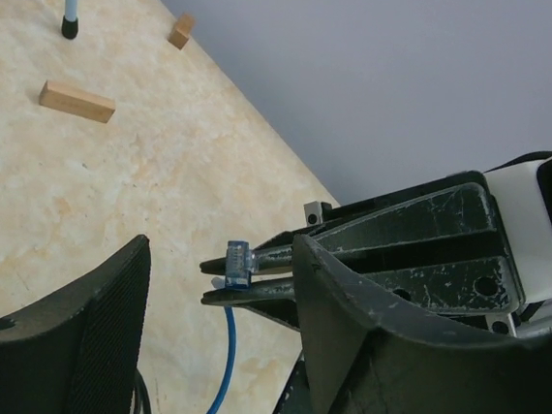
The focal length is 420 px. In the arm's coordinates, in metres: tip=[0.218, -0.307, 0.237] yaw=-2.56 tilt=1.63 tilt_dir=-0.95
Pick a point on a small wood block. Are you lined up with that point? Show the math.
Small wood block: pixel (62, 98)
Spot straight below the gripper: (30, 410)
Gap right in the image ≈ -0.065 m, after correcting for the viewing angle (in raw pixels, the point is right of the landing spot)
Gap up in the image ≈ 0.280 m
Image right, in the arm's axes = (cos(yaw), sin(yaw)) = (cos(-2.56), sin(-2.56)) = (-0.836, -0.549)
Image up, in the arm's axes = (-sin(yaw), cos(yaw)) = (0.549, -0.836)
Move = gap right * image right + gap up * image up = -0.065 * (-0.836, -0.549) + 0.280 * (0.549, -0.836) = (0.208, -0.198) m
Target = tip + move = (0.218, -0.307) + (0.208, -0.198) = (0.426, -0.505) m
Distance to move = sqrt(0.208^2 + (-0.198)^2) = 0.287 m
Lined up (within 0.02 m)? 0.287 >= 0.02, so no
